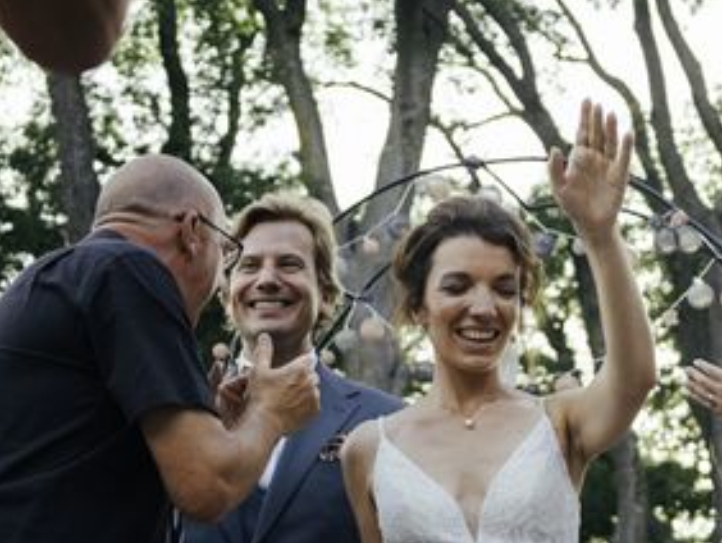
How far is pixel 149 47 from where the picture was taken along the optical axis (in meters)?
22.2

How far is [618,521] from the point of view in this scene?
20.4 metres

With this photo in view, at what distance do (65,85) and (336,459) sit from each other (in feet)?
36.8

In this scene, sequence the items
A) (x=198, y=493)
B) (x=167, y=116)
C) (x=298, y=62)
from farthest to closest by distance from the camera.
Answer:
1. (x=167, y=116)
2. (x=298, y=62)
3. (x=198, y=493)

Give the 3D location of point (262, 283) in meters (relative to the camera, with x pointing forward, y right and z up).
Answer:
(5.26, -0.30, -0.04)

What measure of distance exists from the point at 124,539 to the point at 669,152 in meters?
16.2

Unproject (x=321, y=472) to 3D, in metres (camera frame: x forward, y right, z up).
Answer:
(4.91, -0.11, -0.58)

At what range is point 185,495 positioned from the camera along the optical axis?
3.08 metres

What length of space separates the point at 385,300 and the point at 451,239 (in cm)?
1081

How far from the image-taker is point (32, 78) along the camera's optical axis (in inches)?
835

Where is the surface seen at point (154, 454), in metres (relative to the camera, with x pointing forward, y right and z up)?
(3.15, -0.38, -0.34)

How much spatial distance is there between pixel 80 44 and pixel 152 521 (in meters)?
2.05

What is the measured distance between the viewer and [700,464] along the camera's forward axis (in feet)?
82.2

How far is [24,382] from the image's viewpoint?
328 cm

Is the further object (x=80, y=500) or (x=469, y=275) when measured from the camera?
(x=469, y=275)

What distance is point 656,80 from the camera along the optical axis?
19.4 m

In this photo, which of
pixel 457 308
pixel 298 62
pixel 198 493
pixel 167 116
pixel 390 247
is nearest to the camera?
pixel 198 493

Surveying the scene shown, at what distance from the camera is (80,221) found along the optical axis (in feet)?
50.3

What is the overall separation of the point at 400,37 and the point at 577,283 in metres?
5.35

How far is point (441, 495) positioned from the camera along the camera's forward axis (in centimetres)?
444

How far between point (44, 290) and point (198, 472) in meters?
0.52

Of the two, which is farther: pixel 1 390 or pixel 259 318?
pixel 259 318
